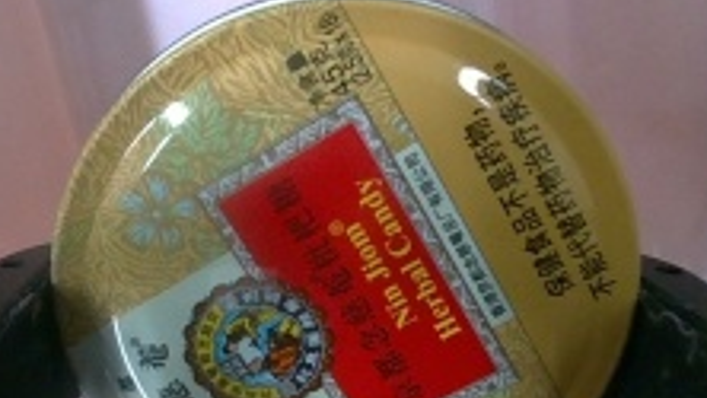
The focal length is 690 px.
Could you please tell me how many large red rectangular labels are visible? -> There is one large red rectangular label.
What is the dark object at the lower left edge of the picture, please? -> A black gripper finger
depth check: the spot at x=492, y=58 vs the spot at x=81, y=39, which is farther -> The spot at x=81, y=39
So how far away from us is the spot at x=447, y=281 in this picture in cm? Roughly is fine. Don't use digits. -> Eight centimetres
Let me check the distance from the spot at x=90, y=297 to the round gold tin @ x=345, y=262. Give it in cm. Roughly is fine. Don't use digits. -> Three centimetres
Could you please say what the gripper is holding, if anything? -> A round gold candy tin
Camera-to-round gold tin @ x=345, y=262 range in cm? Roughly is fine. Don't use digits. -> Eight centimetres
